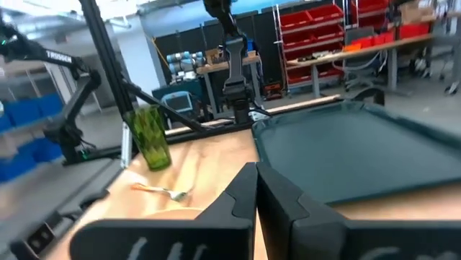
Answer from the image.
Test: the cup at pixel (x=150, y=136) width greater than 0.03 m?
Yes
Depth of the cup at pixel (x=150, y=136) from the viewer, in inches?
21.4 in
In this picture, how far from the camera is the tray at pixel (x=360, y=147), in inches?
18.3 in
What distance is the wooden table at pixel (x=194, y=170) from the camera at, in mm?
534 mm
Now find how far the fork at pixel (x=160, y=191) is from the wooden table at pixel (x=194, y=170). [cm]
9.1 cm
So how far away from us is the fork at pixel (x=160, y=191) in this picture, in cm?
47.7 cm
